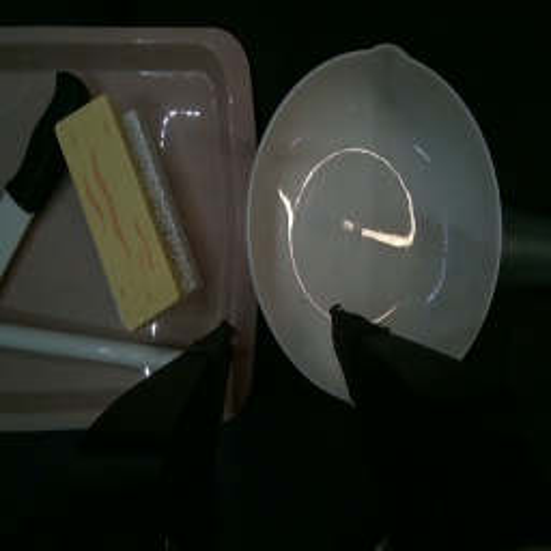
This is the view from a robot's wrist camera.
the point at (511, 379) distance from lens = 0.19 m.
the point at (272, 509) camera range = 0.18 m.
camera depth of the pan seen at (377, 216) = 0.18 m.
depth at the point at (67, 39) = 0.18 m.
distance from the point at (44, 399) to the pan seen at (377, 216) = 0.19 m.
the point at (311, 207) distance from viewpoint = 0.18 m.
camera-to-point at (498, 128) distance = 0.19 m.
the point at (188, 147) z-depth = 0.19 m.
